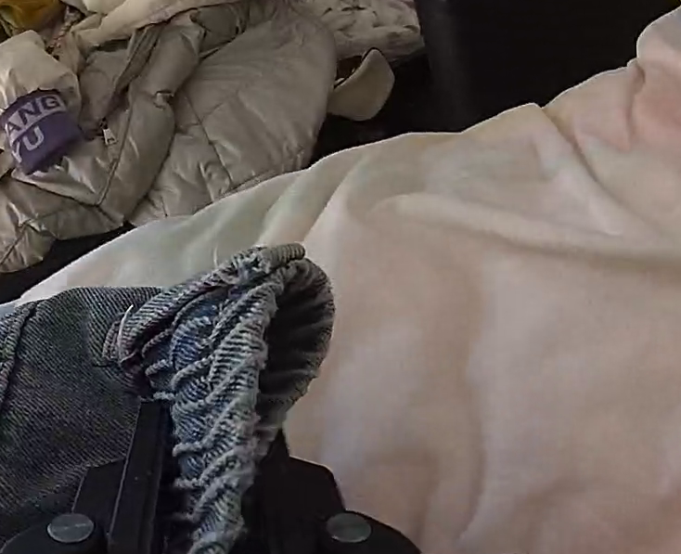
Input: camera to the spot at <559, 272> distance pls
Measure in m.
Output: 0.182 meters
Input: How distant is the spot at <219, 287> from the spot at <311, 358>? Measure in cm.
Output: 2.4 centimeters
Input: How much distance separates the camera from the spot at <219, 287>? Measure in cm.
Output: 10.8 centimeters
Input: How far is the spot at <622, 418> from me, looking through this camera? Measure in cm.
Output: 14.3 centimeters
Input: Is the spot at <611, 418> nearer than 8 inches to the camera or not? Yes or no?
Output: yes
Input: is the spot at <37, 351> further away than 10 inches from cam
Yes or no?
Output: no
